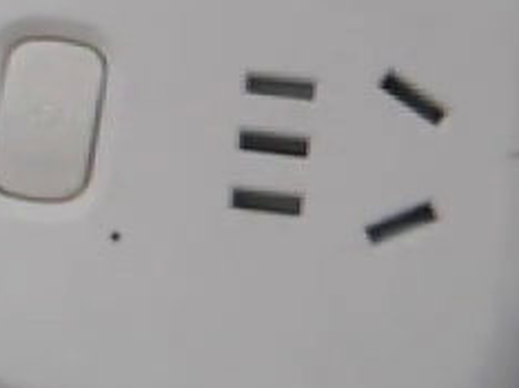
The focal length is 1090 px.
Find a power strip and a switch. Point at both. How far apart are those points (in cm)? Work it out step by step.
Power strip: at (220, 198), depth ≈ 10.9 cm
Switch: at (54, 80), depth ≈ 11.3 cm
Gap in the image plane ≈ 2.1 cm
Depth gap = 11.3 − 10.9 = 0.4 cm
Total distance = √(gap in the image plane² + depth gap²) = √(2.1² + 0.4²) = 2.1 cm
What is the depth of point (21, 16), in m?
0.115
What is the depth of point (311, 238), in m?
0.108
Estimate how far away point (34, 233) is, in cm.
10.9
